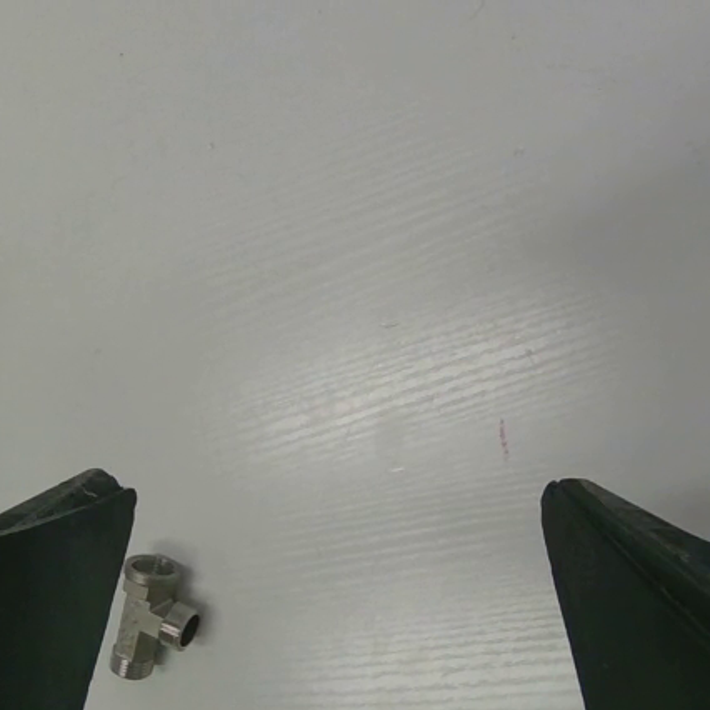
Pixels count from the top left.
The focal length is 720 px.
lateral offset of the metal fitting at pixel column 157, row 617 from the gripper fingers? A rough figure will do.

For the metal fitting at pixel column 157, row 617: 3 inches to the left.

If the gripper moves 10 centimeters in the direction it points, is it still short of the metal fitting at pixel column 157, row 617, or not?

Nope

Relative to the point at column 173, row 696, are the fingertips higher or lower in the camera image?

In the camera image, the fingertips appear higher than the point at column 173, row 696.

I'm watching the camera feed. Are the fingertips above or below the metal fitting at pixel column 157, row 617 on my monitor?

In the photo, the fingertips are above the metal fitting at pixel column 157, row 617.

